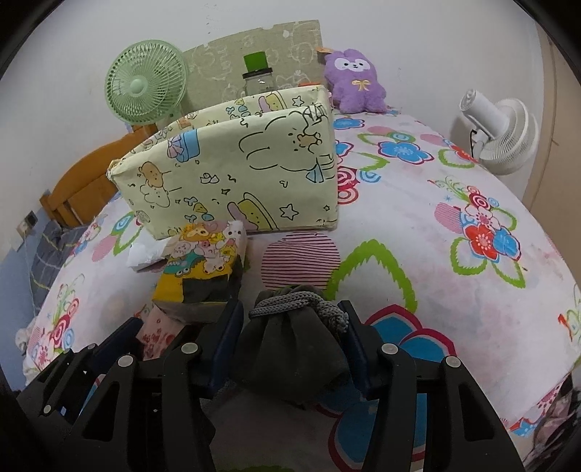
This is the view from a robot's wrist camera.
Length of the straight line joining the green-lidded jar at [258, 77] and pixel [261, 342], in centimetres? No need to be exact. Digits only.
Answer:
52
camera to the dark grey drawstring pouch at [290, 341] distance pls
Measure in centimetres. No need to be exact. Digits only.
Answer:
9
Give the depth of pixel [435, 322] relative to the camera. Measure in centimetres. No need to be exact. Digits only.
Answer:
11
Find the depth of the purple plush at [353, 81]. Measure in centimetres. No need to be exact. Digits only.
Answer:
40
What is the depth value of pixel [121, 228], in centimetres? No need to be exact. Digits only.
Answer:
27
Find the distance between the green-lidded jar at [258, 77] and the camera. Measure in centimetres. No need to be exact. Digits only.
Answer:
39
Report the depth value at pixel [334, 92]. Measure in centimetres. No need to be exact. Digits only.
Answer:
44
